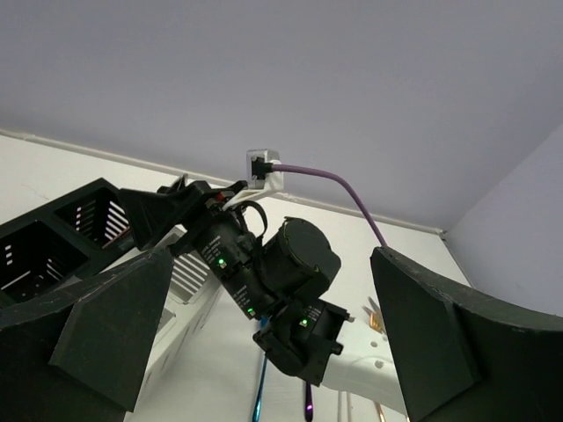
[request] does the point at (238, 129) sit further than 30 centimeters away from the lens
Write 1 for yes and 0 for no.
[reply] 1
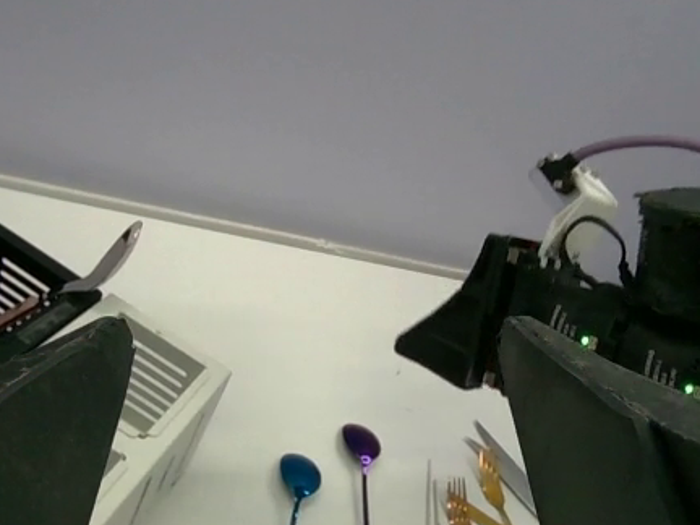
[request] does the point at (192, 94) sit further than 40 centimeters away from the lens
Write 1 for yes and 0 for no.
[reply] 1
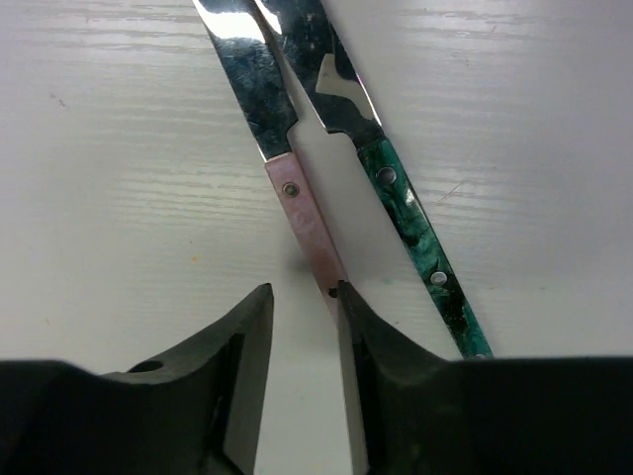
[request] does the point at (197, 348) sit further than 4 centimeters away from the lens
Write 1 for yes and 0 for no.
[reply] 1
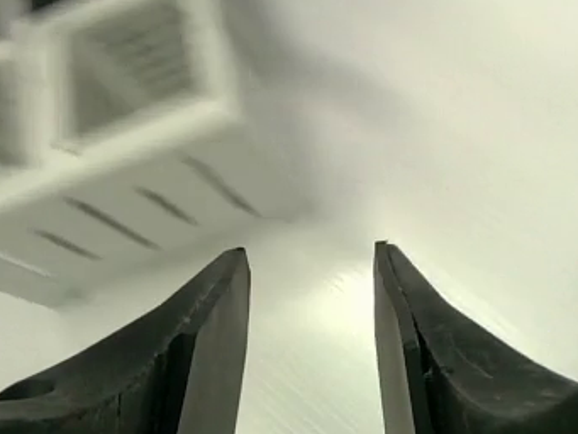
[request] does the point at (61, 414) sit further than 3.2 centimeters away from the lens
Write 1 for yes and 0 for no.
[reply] 1
